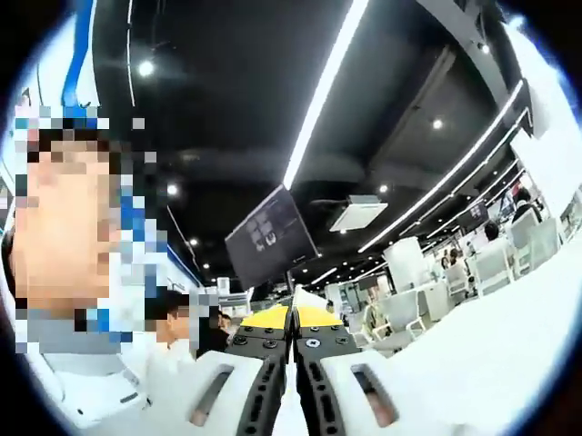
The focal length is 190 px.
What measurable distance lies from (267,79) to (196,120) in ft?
3.135

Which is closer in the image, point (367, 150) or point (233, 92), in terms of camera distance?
point (233, 92)

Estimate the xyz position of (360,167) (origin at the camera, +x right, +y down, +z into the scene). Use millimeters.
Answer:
(1135, -867, 2916)

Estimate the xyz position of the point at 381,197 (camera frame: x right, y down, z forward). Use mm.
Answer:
(1855, -471, 3621)

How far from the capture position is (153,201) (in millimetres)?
2486

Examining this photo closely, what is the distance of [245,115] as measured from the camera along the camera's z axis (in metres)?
1.980

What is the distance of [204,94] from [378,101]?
2109 millimetres

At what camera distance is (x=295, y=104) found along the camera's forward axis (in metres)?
1.951

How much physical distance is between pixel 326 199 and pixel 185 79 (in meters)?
2.933

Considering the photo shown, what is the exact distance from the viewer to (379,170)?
2.955 meters

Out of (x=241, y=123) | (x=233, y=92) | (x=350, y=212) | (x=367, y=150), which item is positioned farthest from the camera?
(x=350, y=212)

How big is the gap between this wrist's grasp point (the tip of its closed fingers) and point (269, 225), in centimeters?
80.0

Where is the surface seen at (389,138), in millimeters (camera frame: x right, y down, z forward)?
(1462, -1220, 2392)

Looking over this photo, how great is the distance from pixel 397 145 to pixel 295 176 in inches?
68.66

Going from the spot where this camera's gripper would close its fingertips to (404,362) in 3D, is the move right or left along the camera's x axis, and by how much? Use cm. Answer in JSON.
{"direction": "right", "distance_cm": 37.4}

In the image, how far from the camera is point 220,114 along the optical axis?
189.4 centimetres

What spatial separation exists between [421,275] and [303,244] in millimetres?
6230

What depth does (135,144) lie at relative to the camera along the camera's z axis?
177.8cm

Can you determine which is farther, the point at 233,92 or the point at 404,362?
the point at 233,92

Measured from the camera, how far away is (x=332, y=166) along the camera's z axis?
2.825 m

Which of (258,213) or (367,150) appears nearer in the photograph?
(258,213)

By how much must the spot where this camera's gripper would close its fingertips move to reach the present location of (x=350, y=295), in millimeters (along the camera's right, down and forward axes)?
(1704, 2125, 4936)

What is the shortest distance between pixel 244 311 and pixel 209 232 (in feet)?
7.541

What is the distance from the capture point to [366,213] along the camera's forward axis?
3.514 m

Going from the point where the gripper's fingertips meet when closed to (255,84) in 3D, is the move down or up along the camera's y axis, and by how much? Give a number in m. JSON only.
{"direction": "up", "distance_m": 1.528}

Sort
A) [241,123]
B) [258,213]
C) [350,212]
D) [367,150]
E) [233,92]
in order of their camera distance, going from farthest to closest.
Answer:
[350,212]
[367,150]
[241,123]
[233,92]
[258,213]

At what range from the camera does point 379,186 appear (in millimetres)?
3323
